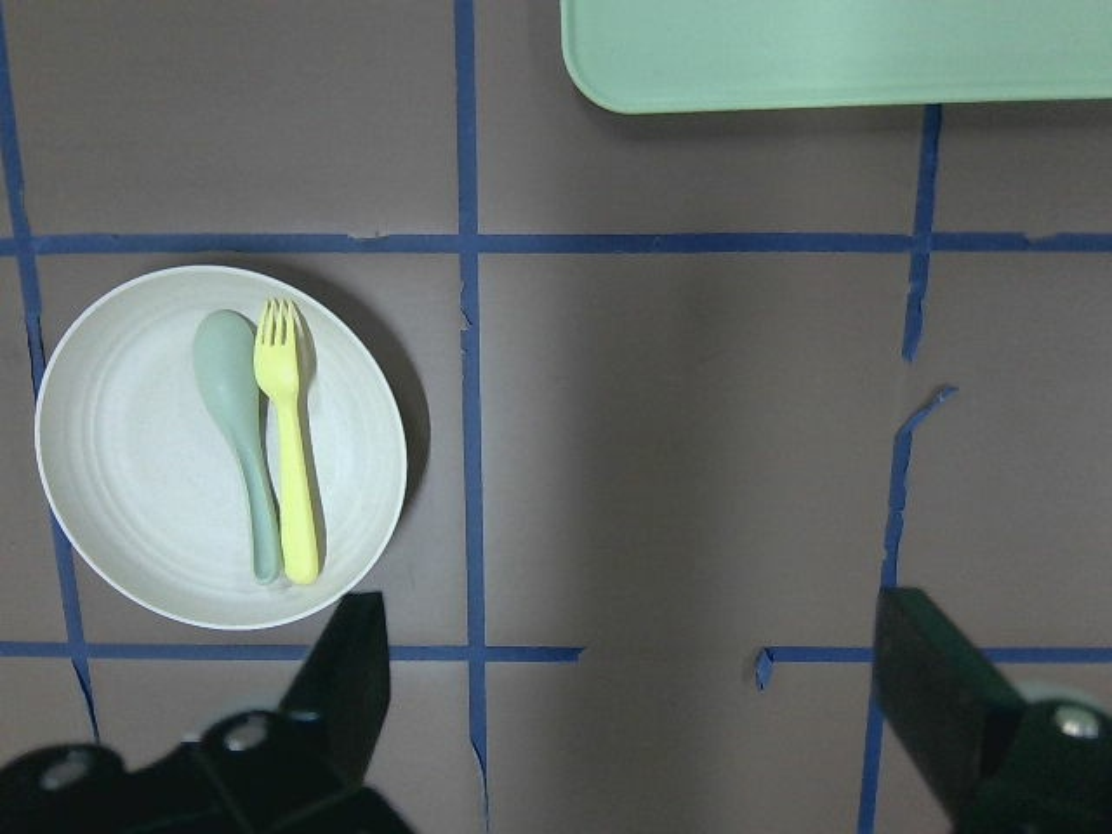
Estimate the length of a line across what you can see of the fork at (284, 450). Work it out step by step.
Physical span ≈ 15.6 cm
Opposite edges: (272, 299), (296, 583)
Span in the image = sqrt((296 - 272)^2 + (583 - 299)^2) = 285 px
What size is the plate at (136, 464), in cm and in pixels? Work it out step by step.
Physical span ≈ 19.2 cm
Opposite edges: (37, 447), (403, 447)
Span in the image = 403 - 37 = 366 px
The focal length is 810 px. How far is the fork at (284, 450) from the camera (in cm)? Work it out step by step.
Depth = focal length * physical span / span in the image = 810 * 15.6 / 285 = 44.3 cm
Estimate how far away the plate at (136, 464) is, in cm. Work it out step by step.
Depth = focal length * physical span / span in the image = 810 * 19.2 / 366 = 42.5 cm
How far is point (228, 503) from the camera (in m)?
0.46
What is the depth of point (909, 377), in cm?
44.3
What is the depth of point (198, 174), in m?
0.42
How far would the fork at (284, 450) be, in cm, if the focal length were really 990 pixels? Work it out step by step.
Depth = focal length * physical span / span in the image = 990 * 15.6 / 285 = 54.2 cm
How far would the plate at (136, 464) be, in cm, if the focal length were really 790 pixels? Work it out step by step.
Depth = focal length * physical span / span in the image = 790 * 19.2 / 366 = 41.4 cm
